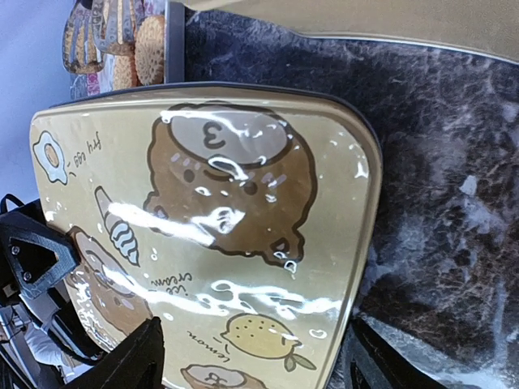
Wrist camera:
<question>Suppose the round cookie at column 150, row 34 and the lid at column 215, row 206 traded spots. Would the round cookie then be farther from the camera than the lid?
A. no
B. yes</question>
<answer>A</answer>
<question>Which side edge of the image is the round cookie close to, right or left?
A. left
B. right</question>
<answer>A</answer>
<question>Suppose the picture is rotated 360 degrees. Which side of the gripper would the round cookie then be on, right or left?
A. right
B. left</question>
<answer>B</answer>
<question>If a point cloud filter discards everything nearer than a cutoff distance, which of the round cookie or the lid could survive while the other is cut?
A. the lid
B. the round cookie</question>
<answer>B</answer>
